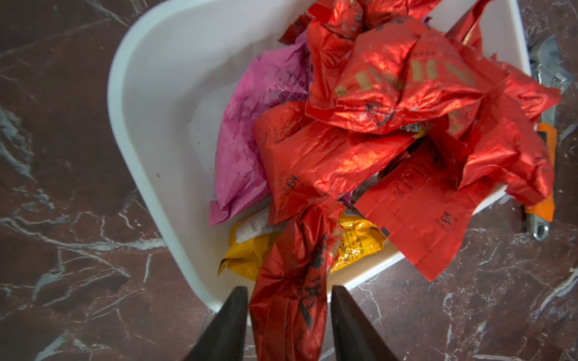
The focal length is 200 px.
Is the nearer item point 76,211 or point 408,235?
point 408,235

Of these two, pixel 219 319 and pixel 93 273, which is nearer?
pixel 219 319

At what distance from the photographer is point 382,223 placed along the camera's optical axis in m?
0.120

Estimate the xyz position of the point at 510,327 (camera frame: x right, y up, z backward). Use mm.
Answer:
(267, -166, -242)

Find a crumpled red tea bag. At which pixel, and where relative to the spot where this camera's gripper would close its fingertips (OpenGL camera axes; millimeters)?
(290, 259), offset (1, 17, 6)

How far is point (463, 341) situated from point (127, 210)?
0.361 meters

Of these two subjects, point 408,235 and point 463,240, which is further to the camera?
point 463,240

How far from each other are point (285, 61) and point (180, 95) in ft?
0.228

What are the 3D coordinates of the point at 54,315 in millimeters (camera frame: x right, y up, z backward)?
(-171, -93, -148)

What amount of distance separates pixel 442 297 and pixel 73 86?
373 millimetres

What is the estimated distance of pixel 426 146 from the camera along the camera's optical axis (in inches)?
5.53

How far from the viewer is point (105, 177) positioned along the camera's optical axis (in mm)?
148

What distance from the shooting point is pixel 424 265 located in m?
0.110

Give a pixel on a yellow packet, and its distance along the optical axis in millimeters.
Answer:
[356,243], 121 millimeters

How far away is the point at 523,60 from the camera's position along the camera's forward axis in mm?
136

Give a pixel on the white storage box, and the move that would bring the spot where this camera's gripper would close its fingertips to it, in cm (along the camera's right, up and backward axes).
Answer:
(147, 103), offset (-7.3, 8.7, -0.9)

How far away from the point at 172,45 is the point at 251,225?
3.76 inches

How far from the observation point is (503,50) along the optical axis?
141mm

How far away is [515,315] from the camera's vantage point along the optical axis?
243 mm

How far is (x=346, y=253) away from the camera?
120mm

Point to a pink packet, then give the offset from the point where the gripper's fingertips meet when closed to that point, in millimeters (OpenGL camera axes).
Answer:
[247, 131], offset (-24, 78, -25)
